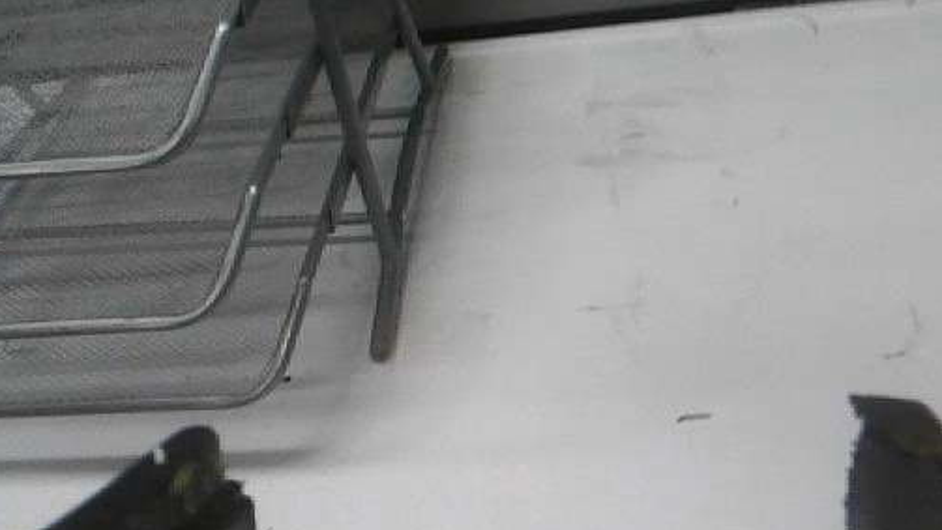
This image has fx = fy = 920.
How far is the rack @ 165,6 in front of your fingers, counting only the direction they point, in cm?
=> 33.0 centimetres
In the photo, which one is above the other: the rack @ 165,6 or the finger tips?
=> The rack @ 165,6
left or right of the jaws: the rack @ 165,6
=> Left
